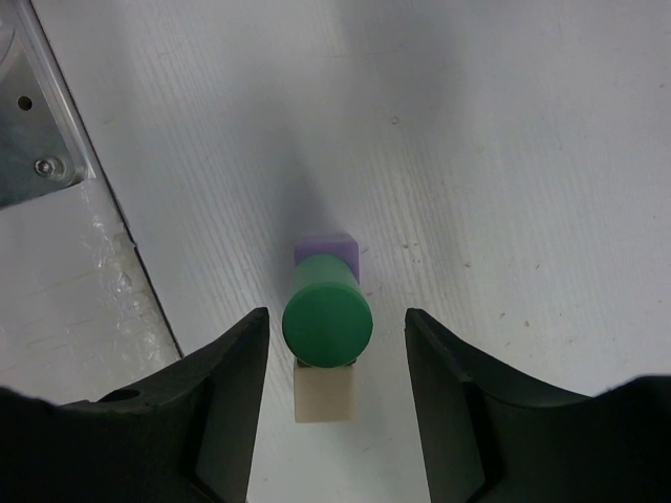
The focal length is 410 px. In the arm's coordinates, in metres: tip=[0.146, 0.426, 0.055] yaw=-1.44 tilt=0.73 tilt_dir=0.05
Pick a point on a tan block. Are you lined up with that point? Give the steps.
Tan block: pixel (325, 396)
Going straight down, the gripper lands at: (339, 307)
Error right in the image ~ -0.004 m
Error up in the image ~ -0.057 m
Image right, in the arm's axes = (cos(yaw), sin(yaw)) = (cos(-1.44), sin(-1.44)) = (0.130, -0.991)
Image up, in the arm's axes = (-sin(yaw), cos(yaw)) = (0.991, 0.130)
Move = error right * image right + error up * image up = -0.004 * (0.130, -0.991) + (-0.057) * (0.991, 0.130) = (-0.057, -0.003) m
New position = tip + move = (0.146, 0.426) + (-0.057, -0.003) = (0.089, 0.423) m
Distance to move = sqrt((-0.057)**2 + (-0.003)**2) = 0.057 m
Lined up (within 0.02 m)? 0.057 >= 0.02, so no
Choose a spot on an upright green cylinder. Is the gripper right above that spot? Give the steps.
Upright green cylinder: pixel (328, 323)
Going straight down, the gripper lands at: (339, 307)
Error right in the image ~ -0.005 m
Error up in the image ~ 0.002 m
Image right, in the arm's axes = (cos(yaw), sin(yaw)) = (cos(-1.44), sin(-1.44)) = (0.130, -0.991)
Image up, in the arm's axes = (-sin(yaw), cos(yaw)) = (0.991, 0.130)
Move = error right * image right + error up * image up = -0.005 * (0.130, -0.991) + 0.002 * (0.991, 0.130) = (0.001, 0.005) m
New position = tip + move = (0.146, 0.426) + (0.001, 0.005) = (0.147, 0.431) m
Distance to move = sqrt(0.001**2 + 0.005**2) = 0.005 m
Lined up (within 0.02 m)? 0.005 < 0.02, so yes
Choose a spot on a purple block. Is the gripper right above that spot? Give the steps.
Purple block: pixel (333, 249)
Going straight down, the gripper lands at: (339, 307)
Error right in the image ~ 0.000 m
Error up in the image ~ 0.015 m
Image right, in the arm's axes = (cos(yaw), sin(yaw)) = (cos(-1.44), sin(-1.44)) = (0.130, -0.991)
Image up, in the arm's axes = (-sin(yaw), cos(yaw)) = (0.991, 0.130)
Move = error right * image right + error up * image up = 0.000 * (0.130, -0.991) + 0.015 * (0.991, 0.130) = (0.015, 0.002) m
New position = tip + move = (0.146, 0.426) + (0.015, 0.002) = (0.161, 0.428) m
Distance to move = sqrt(0.015**2 + 0.002**2) = 0.015 m
Lined up (within 0.02 m)? 0.015 < 0.02, so yes
